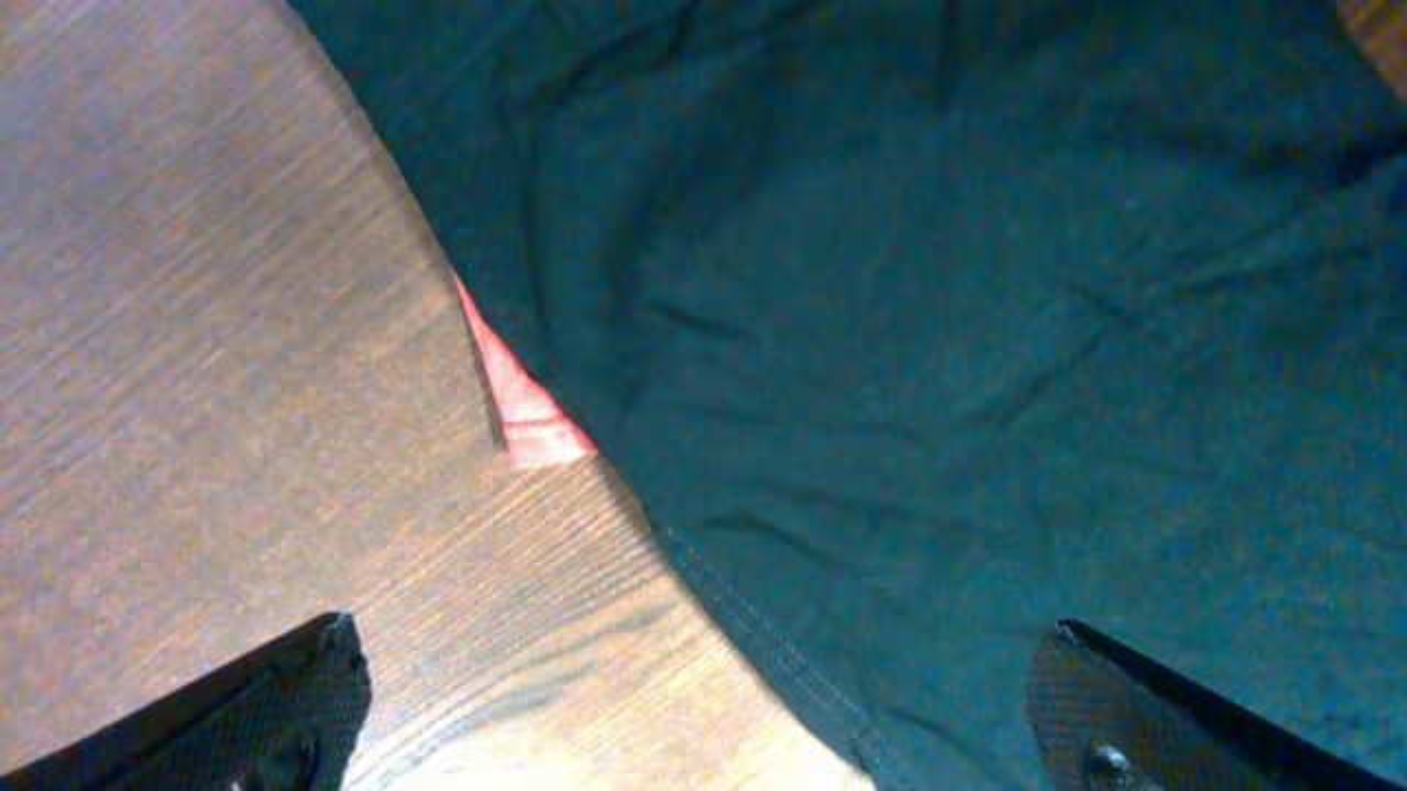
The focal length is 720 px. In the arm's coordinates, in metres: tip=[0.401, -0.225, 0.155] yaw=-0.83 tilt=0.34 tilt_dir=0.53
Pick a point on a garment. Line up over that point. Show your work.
Garment: at (935, 266)
Where the gripper would land: (666, 454)
Offset right in the image ≈ 0.088 m
Offset up in the image ≈ 0.063 m
Image right, in the arm's axes = (cos(yaw), sin(yaw)) = (cos(-0.83), sin(-0.83)) = (0.675, -0.738)
Image up, in the arm's axes = (-sin(yaw), cos(yaw)) = (0.738, 0.675)
Move = offset right * image right + offset up * image up = 0.088 * (0.675, -0.738) + 0.063 * (0.738, 0.675) = (0.106, -0.022) m
Goal = tip + move = (0.401, -0.225) + (0.106, -0.022) = (0.507, -0.247) m
Length of the move = sqrt(0.106^2 + (-0.022)^2) = 0.108 m
Lined up already (within 0.02 m)? 0.108 >= 0.02, so no
